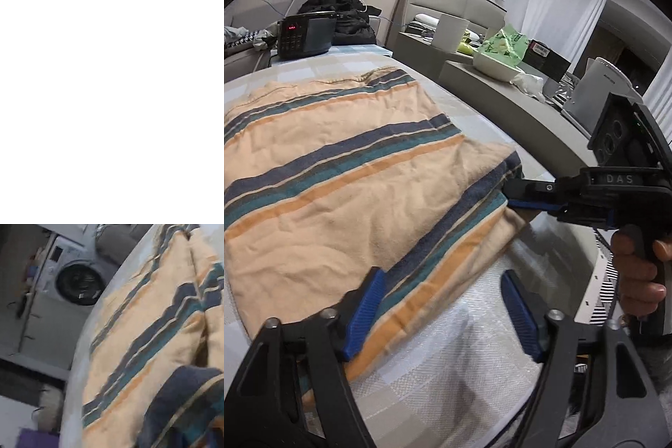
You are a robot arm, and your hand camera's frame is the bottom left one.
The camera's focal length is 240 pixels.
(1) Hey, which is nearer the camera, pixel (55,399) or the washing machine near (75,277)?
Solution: pixel (55,399)
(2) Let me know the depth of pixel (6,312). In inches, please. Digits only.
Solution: 127.8
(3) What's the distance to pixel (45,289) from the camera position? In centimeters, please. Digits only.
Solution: 233.3
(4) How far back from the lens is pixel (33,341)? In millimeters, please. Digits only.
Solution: 3080
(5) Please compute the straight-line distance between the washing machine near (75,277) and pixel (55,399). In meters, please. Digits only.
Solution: 1.140
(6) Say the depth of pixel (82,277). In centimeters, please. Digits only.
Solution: 225.9
